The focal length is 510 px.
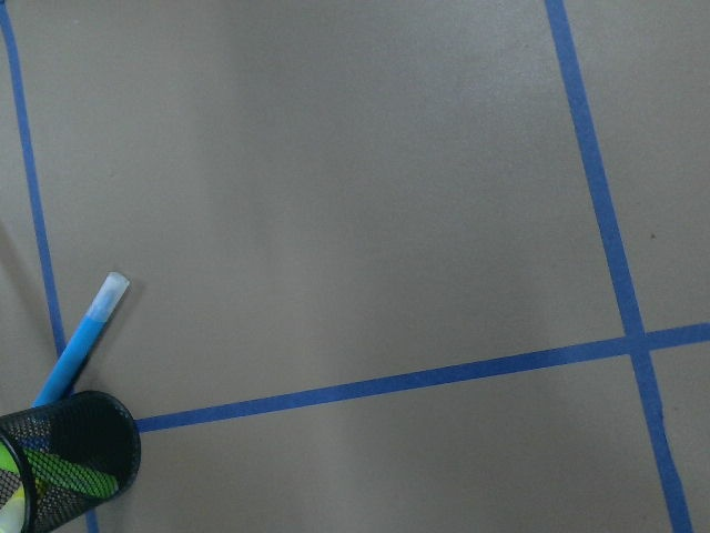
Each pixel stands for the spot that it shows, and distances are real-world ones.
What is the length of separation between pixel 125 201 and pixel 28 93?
13.2 centimetres

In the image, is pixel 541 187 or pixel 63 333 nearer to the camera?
pixel 541 187

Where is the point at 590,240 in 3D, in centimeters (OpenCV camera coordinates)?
(13.6, -1.4, 29.6)

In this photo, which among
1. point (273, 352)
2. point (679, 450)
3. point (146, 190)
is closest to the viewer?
point (679, 450)

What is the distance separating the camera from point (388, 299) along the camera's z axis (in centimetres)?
32.7

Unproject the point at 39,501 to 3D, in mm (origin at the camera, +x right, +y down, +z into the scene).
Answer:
(-183, 137, 295)

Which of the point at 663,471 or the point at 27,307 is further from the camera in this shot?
the point at 27,307

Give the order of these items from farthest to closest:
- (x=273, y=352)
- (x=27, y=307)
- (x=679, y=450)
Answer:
(x=27, y=307) > (x=273, y=352) > (x=679, y=450)

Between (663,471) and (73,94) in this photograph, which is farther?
(73,94)

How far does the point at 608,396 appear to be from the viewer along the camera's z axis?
292mm

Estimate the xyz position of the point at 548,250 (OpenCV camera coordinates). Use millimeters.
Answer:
(114, -8, 302)

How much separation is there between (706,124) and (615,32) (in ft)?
0.239

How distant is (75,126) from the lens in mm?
397

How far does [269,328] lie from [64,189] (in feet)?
0.665

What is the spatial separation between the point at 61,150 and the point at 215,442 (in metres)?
0.255

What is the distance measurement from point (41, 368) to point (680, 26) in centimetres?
49.3

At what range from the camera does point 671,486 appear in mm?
282

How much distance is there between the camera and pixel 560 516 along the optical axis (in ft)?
0.974

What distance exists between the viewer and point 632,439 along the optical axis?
0.944 ft

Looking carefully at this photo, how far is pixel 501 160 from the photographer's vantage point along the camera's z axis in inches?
12.23

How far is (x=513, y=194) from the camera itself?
308 millimetres

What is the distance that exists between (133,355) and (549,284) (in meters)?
0.293

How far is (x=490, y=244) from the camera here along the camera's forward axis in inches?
12.26
